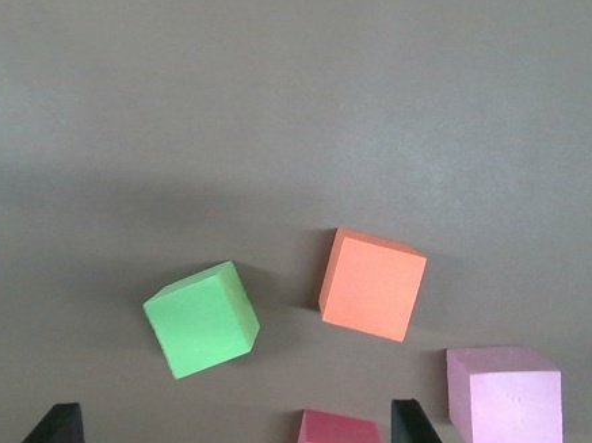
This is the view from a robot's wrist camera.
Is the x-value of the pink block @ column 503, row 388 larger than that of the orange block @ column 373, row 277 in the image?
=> yes
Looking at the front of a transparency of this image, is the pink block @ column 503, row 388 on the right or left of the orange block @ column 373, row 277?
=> right
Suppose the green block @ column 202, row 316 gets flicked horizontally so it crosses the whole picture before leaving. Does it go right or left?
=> right
